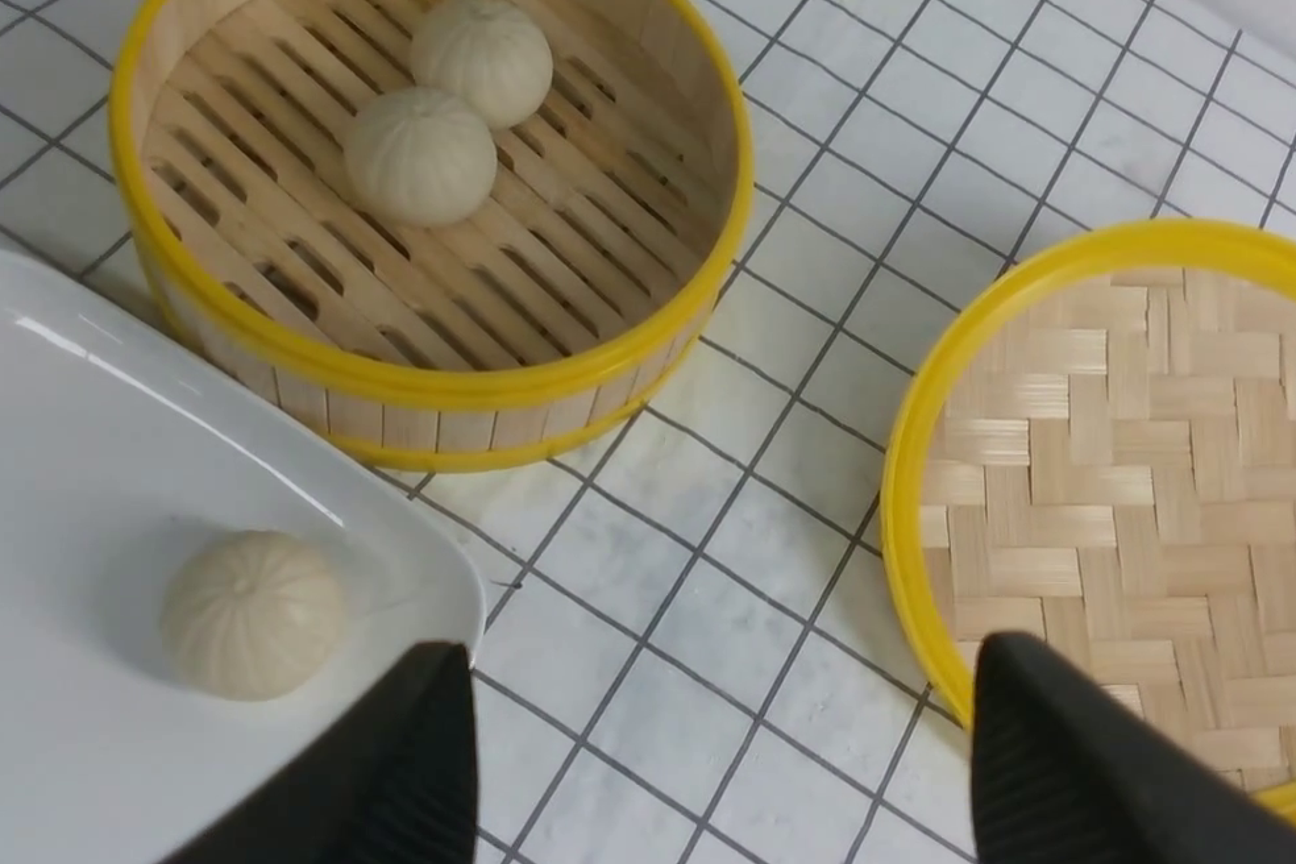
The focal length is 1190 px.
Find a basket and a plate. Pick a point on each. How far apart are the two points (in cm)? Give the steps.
Basket: pixel (462, 344), depth ≈ 42.3 cm
Plate: pixel (41, 452), depth ≈ 39.6 cm
Gap across the image ≈ 13.9 cm
Depth gap = 42.3 - 39.6 = 2.7 cm
Straight-line distance = √(gap across the image² + depth gap²) = √(13.9² + 2.7²) = 14.2 cm
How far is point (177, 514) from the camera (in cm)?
39.5
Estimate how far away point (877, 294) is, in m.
0.498
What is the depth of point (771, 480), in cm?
45.1
